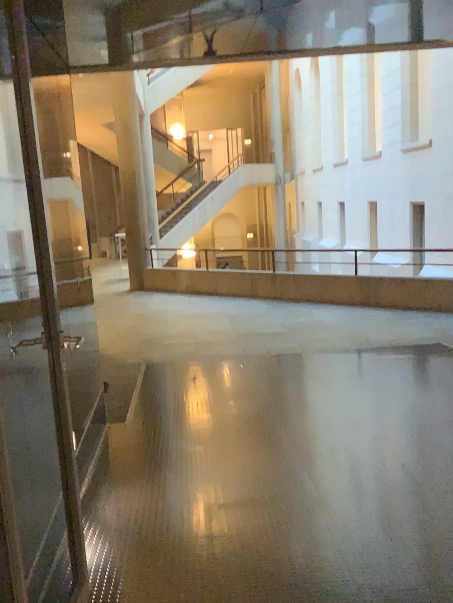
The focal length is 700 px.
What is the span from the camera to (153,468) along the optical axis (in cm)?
426

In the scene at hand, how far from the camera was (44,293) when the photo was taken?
8.37 feet

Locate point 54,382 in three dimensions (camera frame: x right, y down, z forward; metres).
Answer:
(-0.64, 0.30, 2.56)

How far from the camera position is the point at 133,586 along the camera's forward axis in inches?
113

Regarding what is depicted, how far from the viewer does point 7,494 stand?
1.99 meters

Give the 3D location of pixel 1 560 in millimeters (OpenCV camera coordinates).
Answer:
(-698, 804, 2098)

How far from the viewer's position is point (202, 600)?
107 inches

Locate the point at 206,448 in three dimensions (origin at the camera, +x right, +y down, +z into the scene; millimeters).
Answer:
(-134, 972, 4568)

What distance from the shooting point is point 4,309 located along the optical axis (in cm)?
285

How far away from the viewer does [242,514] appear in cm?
356

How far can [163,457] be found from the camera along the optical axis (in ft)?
14.5

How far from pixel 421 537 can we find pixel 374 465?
3.06 ft

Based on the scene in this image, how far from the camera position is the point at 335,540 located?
3.21m
